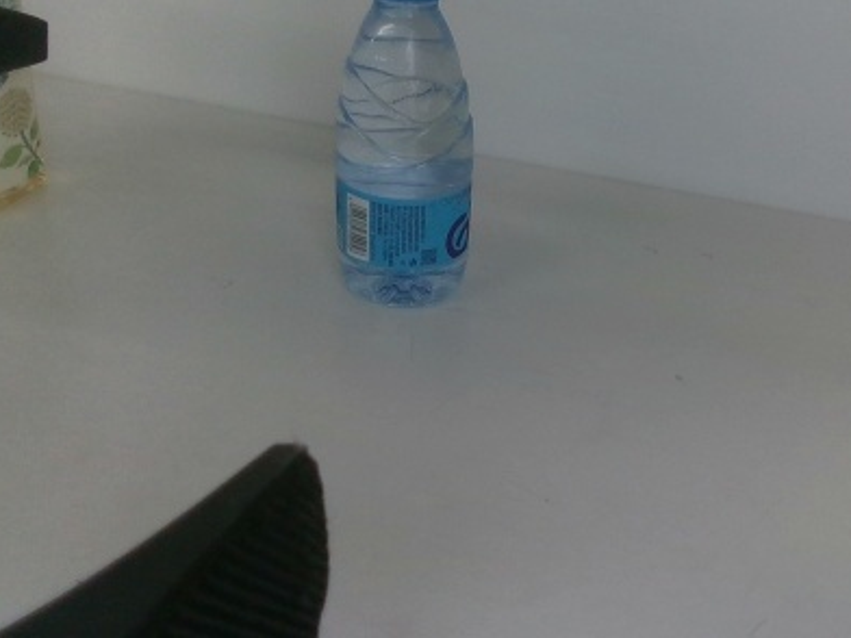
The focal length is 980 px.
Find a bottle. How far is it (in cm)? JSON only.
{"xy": [404, 146], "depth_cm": 44.1}
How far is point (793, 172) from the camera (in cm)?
63.6
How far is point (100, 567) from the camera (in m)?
0.321
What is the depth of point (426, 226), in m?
0.460
